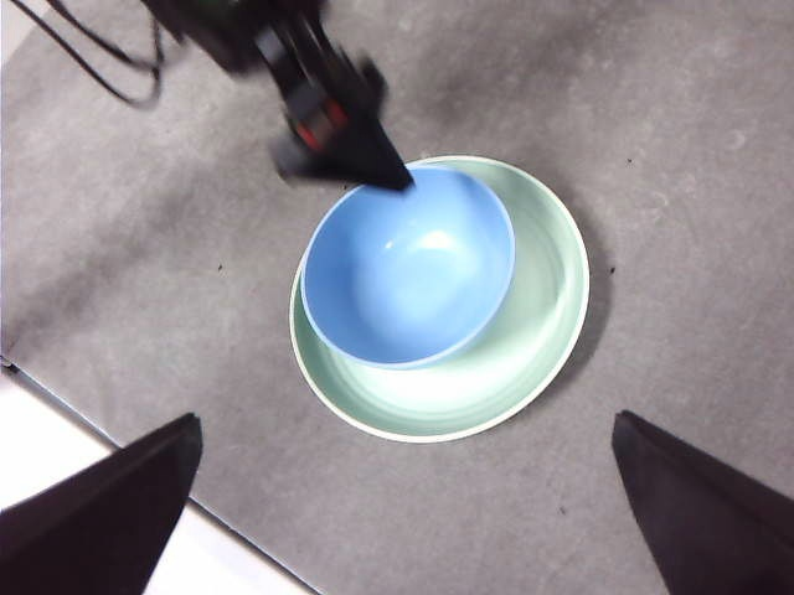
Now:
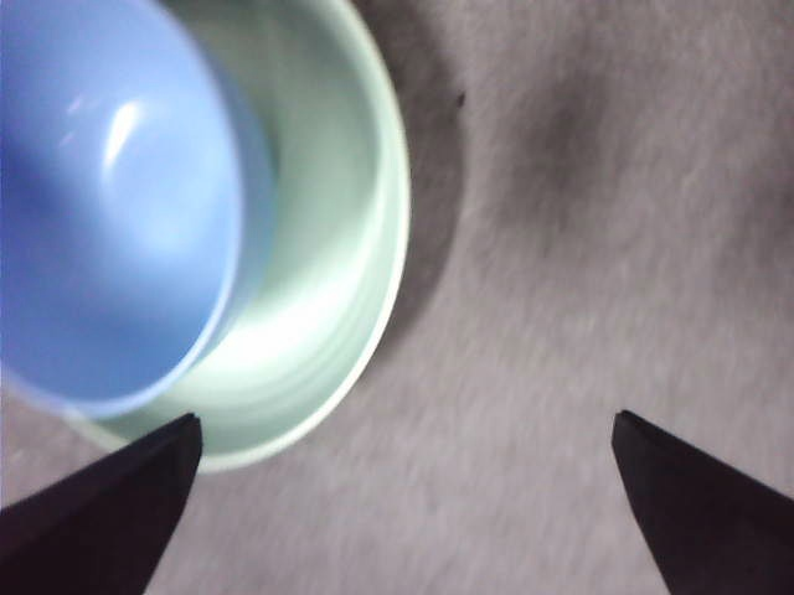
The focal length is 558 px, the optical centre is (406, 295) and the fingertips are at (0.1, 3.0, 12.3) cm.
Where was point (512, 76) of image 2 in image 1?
[644, 264]
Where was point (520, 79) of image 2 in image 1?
[648, 266]
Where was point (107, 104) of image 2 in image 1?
[423, 230]
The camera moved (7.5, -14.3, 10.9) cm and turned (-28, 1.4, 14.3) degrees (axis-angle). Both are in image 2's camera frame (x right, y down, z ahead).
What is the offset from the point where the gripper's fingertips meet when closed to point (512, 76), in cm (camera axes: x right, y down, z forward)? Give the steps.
In image 1: (644, 264)
Lens distortion: small
Without the rotation = (644, 264) rotated by (28, -1.4, -14.3) degrees = (617, -111)
Parallax in y = -111 - 76 = -187 px
Pixels from centre = -111 - 295 = -406 px
Depth = (focal length · move down - pixels from centre · move ahead) / parallax = (558 · (-14.3) - (-406) · 10.9) / (-187) = (-7979.4 - (-4425.4)) / (-187) = -3554 / (-187) = 19.0 cm
Right of the camera = (x - centre x) · depth / focal length = (512 - 406) · 19.0 / 558 = 3.6 cm
Down from the camera = (y - centre y) · depth / focal length = (76 - 295) · 19.0 / 558 = -7.5 cm
From the fingertips = (right, down, depth) - fingertips = (3.6, -7.5, 19.0) - (0.1, 3.0, 12.3) = (3.5, -10.5, 6.7) cm
Would closing now pinch that exact spot? no
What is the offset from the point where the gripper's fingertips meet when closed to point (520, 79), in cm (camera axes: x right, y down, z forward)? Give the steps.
In image 1: (648, 266)
Lens distortion: small
Without the rotation = (648, 266) rotated by (28, -1.4, -14.3) degrees = (622, -109)
Parallax in y = -109 - 79 = -188 px
Pixels from centre = -109 - 295 = -404 px
Depth = (focal length · move down - pixels from centre · move ahead) / parallax = (558 · (-14.3) - (-404) · 10.9) / (-188) = (-7979.4 - (-4403.6)) / (-188) = -3575.8 / (-188) = 19.0 cm
Right of the camera = (x - centre x) · depth / focal length = (520 - 406) · 19.0 / 558 = 3.9 cm
Down from the camera = (y - centre y) · depth / focal length = (79 - 295) · 19.0 / 558 = -7.4 cm
From the fingertips = (right, down, depth) - fingertips = (3.9, -7.4, 19.0) - (0.1, 3.0, 12.3) = (3.8, -10.4, 6.7) cm
Would closing now pinch that exact spot? no
